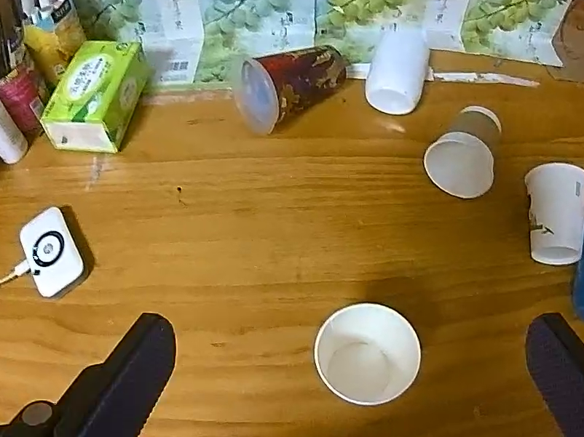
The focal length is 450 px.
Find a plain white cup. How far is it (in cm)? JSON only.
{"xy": [397, 71], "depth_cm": 48.4}
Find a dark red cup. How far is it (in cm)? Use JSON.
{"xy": [290, 86], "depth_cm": 45.0}
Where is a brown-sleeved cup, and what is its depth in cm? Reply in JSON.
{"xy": [463, 162], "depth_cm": 43.4}
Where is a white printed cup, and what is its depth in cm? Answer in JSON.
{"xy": [556, 214], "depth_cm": 39.2}
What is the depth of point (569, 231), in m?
0.38
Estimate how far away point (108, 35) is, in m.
0.55
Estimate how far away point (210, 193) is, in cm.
44.7
